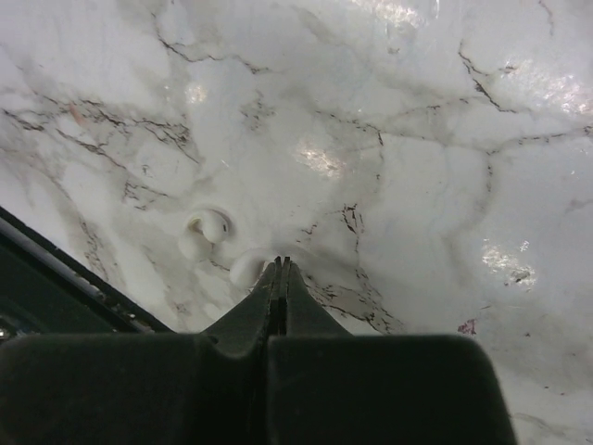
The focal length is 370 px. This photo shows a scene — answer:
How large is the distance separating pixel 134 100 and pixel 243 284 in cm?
10.4

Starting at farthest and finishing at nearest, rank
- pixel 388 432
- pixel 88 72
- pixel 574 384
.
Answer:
pixel 88 72 → pixel 574 384 → pixel 388 432

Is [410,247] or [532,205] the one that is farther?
[410,247]

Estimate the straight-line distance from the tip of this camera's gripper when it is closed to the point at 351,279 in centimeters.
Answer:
3.6

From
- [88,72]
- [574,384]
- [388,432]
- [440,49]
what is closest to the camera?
[388,432]

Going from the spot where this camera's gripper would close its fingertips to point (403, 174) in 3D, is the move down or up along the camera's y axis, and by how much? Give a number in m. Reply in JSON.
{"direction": "up", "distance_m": 0.039}

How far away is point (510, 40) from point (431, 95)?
0.029 meters

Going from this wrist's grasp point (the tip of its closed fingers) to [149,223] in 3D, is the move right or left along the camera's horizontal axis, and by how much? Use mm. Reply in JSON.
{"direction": "left", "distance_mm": 75}

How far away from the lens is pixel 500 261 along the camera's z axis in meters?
0.143

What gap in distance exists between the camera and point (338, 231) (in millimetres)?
162

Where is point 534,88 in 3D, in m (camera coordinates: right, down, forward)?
(0.079, -0.046, 0.121)

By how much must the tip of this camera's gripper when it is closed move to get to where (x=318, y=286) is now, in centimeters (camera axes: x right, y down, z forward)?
(1.5, 1.0, 2.6)

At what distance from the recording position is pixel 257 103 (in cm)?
15.5

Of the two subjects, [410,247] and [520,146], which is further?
[410,247]

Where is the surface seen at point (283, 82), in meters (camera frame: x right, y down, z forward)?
(-0.007, -0.058, 0.149)

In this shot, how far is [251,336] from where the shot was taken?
0.256ft

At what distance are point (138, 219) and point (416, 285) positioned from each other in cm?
14.9

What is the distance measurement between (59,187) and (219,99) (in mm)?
122

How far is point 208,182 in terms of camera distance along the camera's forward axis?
17.7 cm

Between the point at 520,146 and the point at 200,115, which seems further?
the point at 200,115

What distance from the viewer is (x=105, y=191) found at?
0.201 metres

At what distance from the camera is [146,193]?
0.629ft

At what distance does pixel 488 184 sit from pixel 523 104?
0.097 ft

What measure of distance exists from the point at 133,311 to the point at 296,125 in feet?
0.528

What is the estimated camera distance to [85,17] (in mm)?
169

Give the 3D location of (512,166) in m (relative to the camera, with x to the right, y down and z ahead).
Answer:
(0.078, -0.021, 0.131)

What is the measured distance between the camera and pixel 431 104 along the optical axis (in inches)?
5.24
